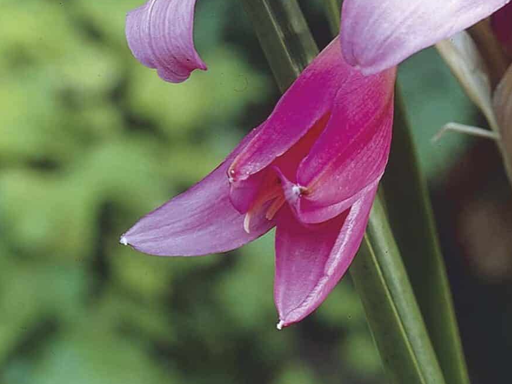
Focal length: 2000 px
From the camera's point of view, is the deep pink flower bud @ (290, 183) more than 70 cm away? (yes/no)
no
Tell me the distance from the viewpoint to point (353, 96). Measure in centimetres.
37.0 cm
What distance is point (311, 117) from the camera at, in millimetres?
367 mm
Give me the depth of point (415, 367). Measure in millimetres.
387 mm
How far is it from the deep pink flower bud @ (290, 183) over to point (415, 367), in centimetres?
5.1 cm
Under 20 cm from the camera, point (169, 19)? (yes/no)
no
